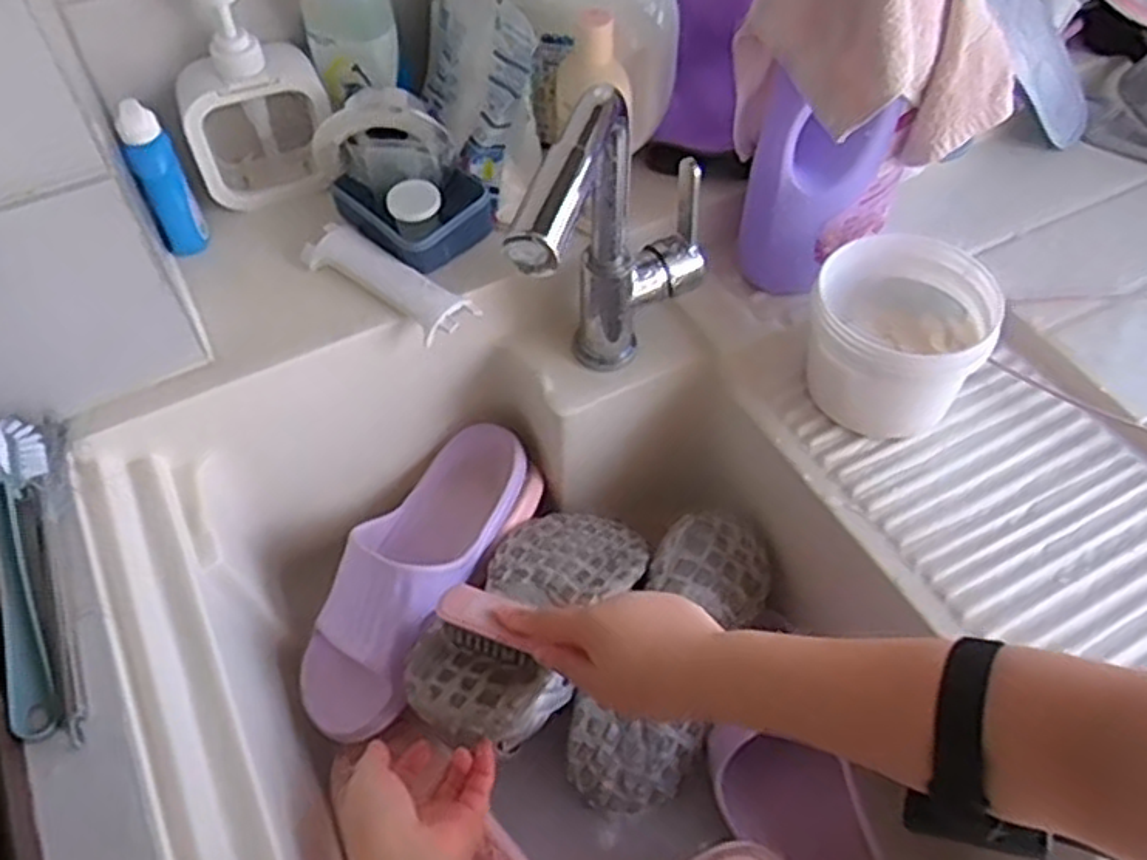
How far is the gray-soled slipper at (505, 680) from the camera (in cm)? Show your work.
Opposite edges: (620, 522), (437, 736)
Actual size across the view ≈ 21.0 cm
Apparent size = √((620 - 437)² + (736 - 522)²) = 282 px
Focal length ≈ 910 px
Distance from the camera = focal length × actual size / apparent size = 910 × 21.0 / 282 = 67.8 cm
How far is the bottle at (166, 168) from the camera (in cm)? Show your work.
Opposite edges: (125, 98), (194, 254)
Actual size across the view ≈ 12.8 cm
Apparent size = √((194 - 125)² + (254 - 98)²) = 171 px
Distance from the camera = focal length × actual size / apparent size = 910 × 12.8 / 171 = 68.1 cm
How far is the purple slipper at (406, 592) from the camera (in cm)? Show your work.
Opposite edges: (494, 424), (318, 730)
Actual size across the view ≈ 27.4 cm
Apparent size = √((494 - 318)² + (730 - 424)²) = 353 px
Distance from the camera = focal length × actual size / apparent size = 910 × 27.4 / 353 = 70.6 cm
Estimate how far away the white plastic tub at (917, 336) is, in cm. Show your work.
Opposite edges: (905, 234), (905, 438)
Actual size across the view ≈ 15.0 cm
Apparent size = 438 - 234 = 204 px
Distance from the camera = focal length × actual size / apparent size = 910 × 15.0 / 204 = 66.9 cm
